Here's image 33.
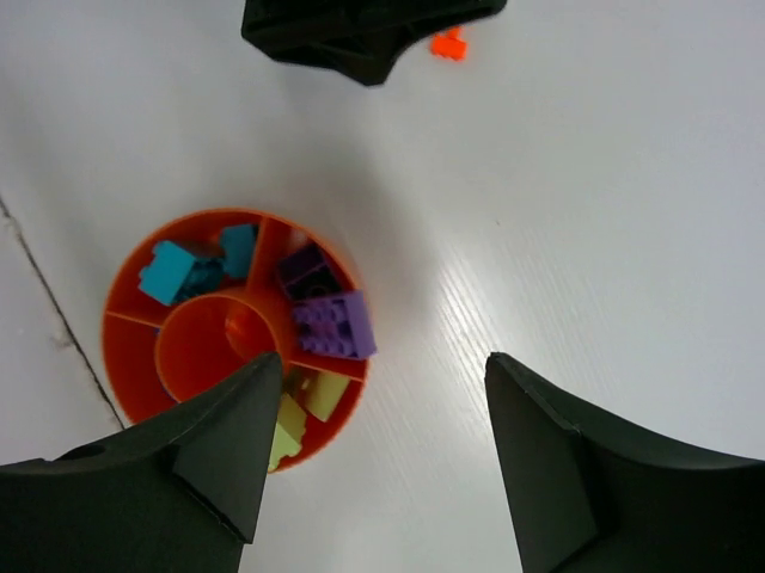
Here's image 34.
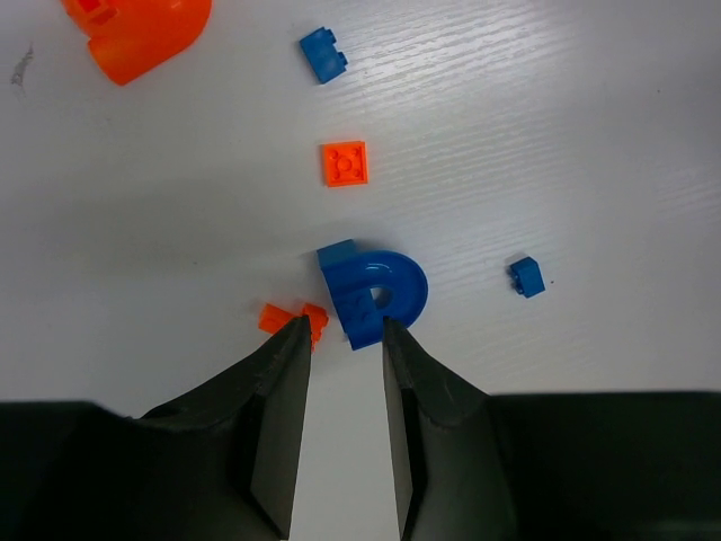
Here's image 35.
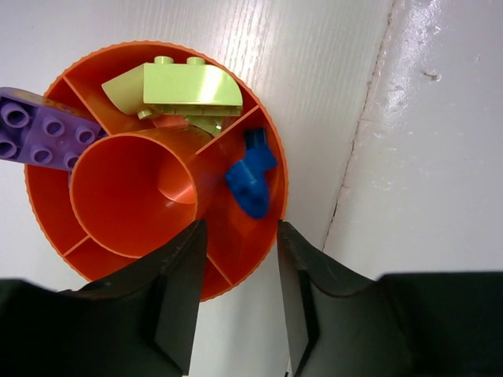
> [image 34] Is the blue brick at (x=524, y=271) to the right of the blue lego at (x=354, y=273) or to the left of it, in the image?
right
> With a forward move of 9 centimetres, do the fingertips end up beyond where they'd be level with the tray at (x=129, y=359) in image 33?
yes
